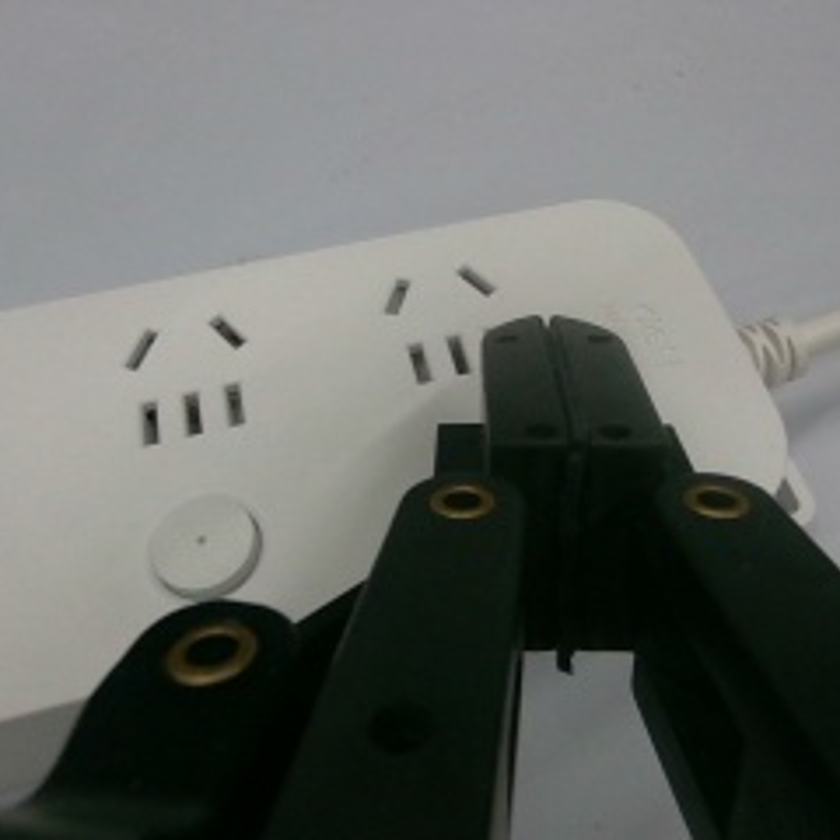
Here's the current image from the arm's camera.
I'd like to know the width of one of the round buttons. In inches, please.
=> 0.6 inches.
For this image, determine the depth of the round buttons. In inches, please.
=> 4.2 inches.
